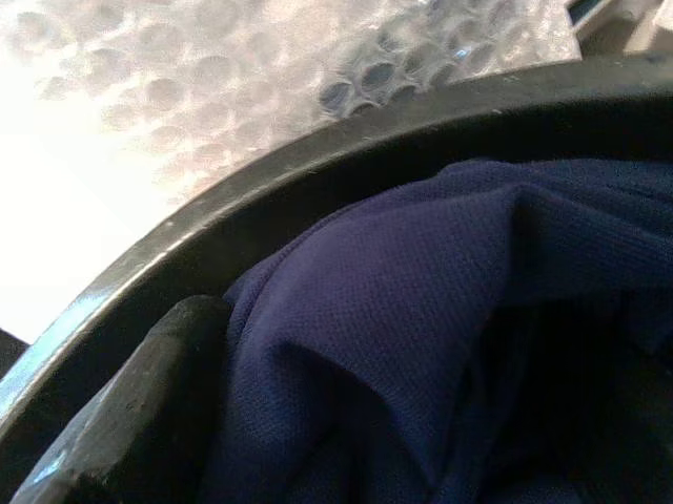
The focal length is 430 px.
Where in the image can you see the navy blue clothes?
(421, 314)

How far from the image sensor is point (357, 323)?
5.5 centimetres

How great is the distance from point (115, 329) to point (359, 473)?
5.7 cm

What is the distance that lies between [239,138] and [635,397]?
0.283 ft

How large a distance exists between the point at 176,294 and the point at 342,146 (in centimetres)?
4.6

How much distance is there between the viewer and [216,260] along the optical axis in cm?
8.8

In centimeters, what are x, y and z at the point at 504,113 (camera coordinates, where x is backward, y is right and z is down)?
(-7.2, 2.8, -2.3)

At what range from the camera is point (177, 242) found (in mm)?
86

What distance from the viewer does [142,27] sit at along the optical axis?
77 mm

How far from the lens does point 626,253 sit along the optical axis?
0.057 m

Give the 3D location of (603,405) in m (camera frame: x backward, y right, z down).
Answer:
(-0.068, 0.042, 0.025)

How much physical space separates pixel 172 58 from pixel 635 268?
0.085 meters

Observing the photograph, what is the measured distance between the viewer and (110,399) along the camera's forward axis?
6.1 centimetres

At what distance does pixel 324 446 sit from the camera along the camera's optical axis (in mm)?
68

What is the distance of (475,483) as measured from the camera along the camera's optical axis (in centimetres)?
6.8

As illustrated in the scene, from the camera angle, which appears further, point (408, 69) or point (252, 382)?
point (408, 69)

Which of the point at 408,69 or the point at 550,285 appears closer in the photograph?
the point at 550,285
